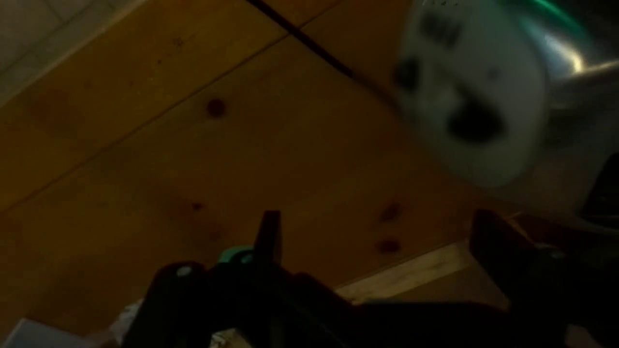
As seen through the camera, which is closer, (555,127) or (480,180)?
(555,127)

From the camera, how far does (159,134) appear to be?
0.35 meters

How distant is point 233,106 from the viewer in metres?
0.34

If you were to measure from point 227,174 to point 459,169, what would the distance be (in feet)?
0.79

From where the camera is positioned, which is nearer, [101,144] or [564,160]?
[564,160]

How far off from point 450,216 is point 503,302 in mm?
104

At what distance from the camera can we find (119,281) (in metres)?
0.46

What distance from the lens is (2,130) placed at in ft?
1.13

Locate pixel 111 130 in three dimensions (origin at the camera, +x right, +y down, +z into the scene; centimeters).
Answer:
(-19.6, -4.4, 34.8)

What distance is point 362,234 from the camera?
1.414 ft

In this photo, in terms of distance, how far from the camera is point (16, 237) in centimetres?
41.8

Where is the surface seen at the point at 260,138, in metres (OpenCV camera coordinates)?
(-0.051, -0.037, 0.357)

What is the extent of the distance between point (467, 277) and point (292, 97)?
0.906 ft

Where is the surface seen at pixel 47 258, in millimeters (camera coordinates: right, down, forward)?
(-324, 102, 437)

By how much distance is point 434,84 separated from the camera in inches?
9.56

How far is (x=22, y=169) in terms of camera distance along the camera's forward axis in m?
0.37

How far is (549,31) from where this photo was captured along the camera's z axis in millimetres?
164

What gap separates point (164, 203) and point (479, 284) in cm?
35.8

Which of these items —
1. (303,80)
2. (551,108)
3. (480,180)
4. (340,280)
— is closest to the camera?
(551,108)

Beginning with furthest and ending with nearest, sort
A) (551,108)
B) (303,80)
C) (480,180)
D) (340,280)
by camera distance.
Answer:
(340,280) → (303,80) → (480,180) → (551,108)

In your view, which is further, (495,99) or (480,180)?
(480,180)

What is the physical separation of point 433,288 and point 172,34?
0.37 m

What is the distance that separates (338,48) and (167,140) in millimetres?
189
